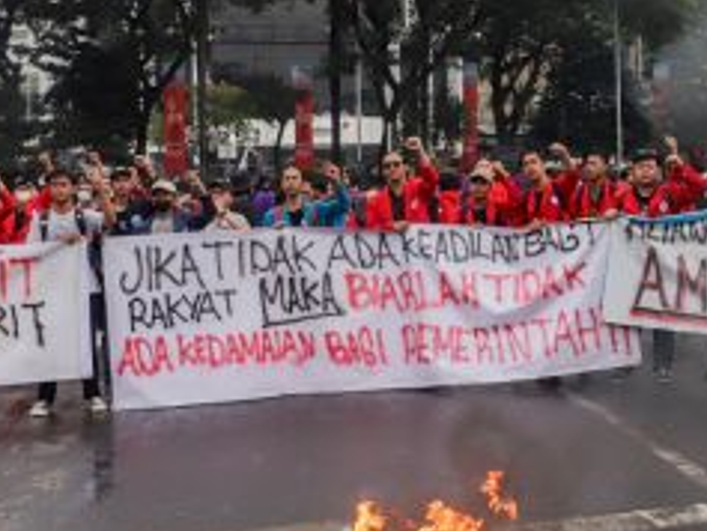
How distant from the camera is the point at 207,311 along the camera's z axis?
29.9ft

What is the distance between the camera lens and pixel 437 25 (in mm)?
28665

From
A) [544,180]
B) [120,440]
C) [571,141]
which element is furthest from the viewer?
[571,141]

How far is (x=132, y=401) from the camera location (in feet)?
29.4

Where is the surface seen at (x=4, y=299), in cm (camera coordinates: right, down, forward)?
(-241, 22, 929)

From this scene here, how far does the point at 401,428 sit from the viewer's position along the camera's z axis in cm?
793

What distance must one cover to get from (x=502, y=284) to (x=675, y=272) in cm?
131

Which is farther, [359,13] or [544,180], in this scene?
[359,13]

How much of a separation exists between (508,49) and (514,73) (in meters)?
2.06

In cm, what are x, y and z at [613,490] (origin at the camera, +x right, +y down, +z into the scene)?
(127, 109, 618)

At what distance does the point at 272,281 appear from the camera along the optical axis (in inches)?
361

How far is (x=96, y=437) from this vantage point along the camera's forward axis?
325 inches

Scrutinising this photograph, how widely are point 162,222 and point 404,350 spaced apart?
2.44 metres

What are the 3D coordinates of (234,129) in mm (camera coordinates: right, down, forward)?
(-6435, -7472, 70274)

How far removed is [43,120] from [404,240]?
75.4ft

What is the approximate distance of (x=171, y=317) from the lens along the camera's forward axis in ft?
29.8

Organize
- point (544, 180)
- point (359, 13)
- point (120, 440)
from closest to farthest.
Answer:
1. point (120, 440)
2. point (544, 180)
3. point (359, 13)

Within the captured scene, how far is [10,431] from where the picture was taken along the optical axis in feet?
28.4

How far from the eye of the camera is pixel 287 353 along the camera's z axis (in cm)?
916

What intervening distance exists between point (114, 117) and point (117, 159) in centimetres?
132

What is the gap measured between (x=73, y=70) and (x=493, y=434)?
24.4 metres

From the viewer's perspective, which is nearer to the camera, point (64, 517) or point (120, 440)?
point (64, 517)

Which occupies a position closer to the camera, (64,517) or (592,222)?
(64,517)
